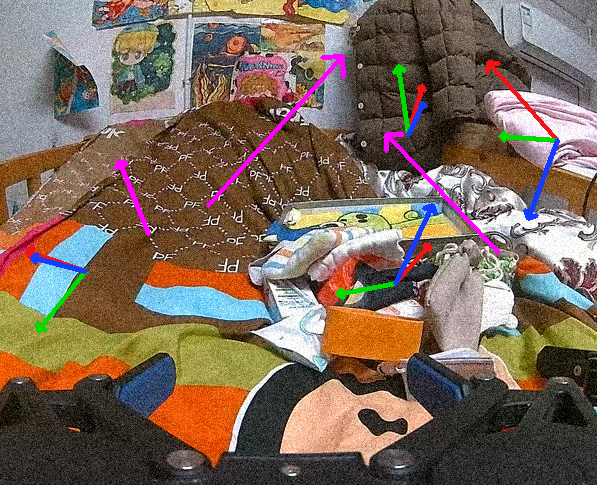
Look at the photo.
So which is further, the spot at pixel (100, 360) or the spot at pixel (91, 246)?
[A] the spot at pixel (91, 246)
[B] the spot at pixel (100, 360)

A

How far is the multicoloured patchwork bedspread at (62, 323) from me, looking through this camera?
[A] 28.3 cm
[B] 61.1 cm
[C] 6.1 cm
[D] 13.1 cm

A

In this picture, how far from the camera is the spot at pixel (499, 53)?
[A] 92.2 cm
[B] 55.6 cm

A

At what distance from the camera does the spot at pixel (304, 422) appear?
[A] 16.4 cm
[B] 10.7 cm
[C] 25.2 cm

C

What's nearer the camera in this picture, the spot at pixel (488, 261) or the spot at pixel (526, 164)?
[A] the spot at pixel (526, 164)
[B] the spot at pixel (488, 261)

B

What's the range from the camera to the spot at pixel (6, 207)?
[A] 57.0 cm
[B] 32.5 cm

A

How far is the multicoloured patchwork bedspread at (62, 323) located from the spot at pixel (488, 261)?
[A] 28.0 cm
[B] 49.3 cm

B

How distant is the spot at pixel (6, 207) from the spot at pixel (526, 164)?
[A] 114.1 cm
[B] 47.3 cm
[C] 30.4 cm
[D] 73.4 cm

A

